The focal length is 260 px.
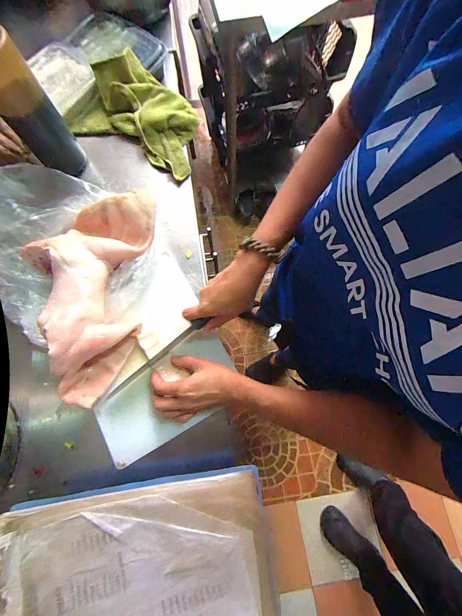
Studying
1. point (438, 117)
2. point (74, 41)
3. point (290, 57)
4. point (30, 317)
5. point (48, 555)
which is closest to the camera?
point (438, 117)

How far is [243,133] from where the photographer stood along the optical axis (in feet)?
4.016

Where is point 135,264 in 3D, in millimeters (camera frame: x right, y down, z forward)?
(-151, -70, 411)

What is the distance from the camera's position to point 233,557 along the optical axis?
0.301 meters

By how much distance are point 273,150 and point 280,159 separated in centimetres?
7.8

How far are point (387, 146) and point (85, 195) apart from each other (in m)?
0.440

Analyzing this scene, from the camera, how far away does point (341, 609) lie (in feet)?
3.068

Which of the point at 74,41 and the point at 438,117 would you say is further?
the point at 74,41

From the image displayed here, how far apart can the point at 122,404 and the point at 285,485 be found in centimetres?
98.3

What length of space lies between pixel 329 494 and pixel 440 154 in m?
1.280

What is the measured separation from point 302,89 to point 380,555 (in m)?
1.885

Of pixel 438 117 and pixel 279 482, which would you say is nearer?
pixel 438 117

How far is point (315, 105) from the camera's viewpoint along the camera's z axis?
3.927ft

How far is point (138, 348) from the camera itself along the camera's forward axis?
0.407 m

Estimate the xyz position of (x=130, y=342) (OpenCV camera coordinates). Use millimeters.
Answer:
(-158, 54, 405)

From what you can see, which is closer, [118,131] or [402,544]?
[118,131]

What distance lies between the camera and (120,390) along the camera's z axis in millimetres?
393

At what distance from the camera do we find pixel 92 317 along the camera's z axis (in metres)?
0.372

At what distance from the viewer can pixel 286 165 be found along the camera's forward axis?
1.424 metres

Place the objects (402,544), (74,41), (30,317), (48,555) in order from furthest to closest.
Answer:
(402,544) → (74,41) → (30,317) → (48,555)

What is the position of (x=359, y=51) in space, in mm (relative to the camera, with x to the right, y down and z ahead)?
(500, -996, 1004)

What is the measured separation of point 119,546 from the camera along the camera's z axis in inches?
11.89

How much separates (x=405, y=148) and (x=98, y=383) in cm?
42.9
